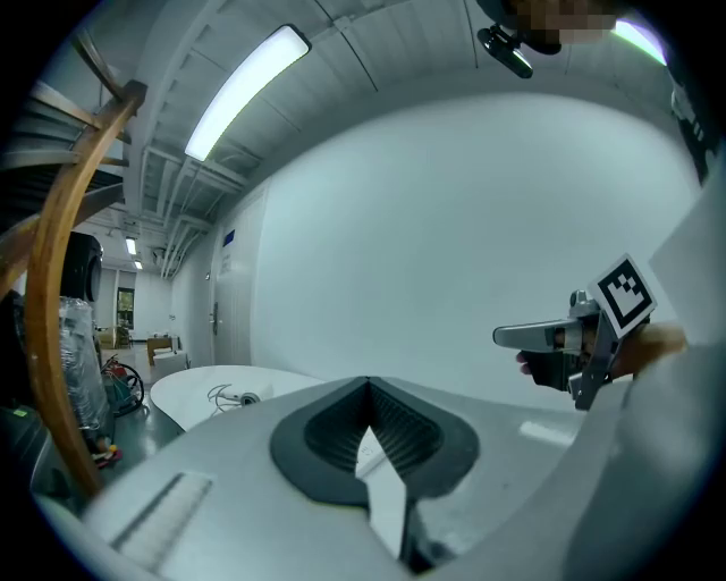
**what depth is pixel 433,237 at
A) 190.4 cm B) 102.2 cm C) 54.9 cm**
C)

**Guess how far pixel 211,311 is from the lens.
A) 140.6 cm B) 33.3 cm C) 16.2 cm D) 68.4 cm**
A)

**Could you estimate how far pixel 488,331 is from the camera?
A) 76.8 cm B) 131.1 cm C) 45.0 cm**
C)

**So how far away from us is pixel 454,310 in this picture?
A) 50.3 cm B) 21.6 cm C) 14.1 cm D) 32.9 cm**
A)

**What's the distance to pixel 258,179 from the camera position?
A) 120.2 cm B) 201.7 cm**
A)

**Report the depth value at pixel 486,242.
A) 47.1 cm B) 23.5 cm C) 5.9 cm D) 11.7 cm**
A)

